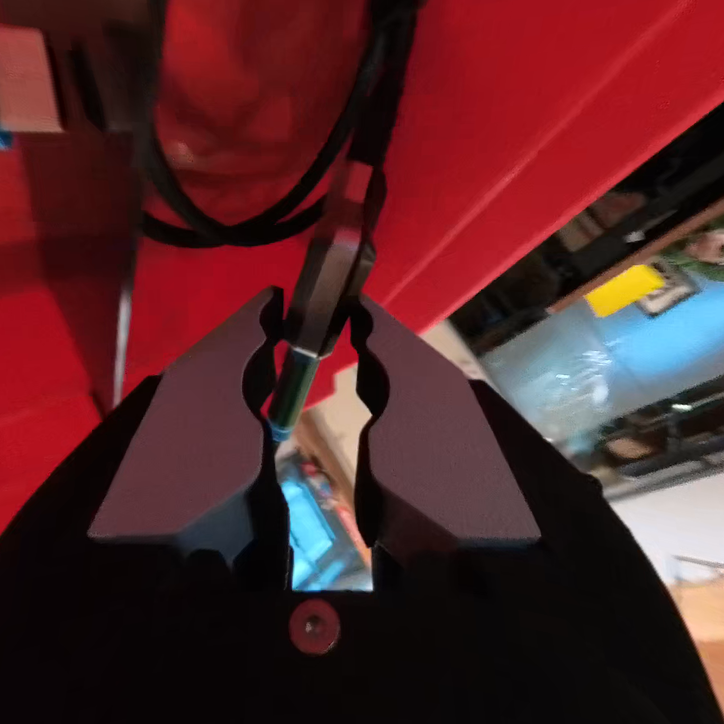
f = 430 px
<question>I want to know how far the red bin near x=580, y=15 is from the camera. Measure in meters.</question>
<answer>Somewhere near 0.125 meters.</answer>
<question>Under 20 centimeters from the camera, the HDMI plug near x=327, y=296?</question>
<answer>yep</answer>
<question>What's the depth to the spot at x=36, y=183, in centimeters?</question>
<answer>The camera is 12.0 centimeters from the spot at x=36, y=183.</answer>
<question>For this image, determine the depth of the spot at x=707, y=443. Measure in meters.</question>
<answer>Its depth is about 3.369 meters.</answer>
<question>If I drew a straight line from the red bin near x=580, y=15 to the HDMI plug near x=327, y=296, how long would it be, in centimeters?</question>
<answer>I get 11.2 centimeters.</answer>
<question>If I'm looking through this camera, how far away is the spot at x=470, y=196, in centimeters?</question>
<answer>Approximately 17.3 centimeters.</answer>
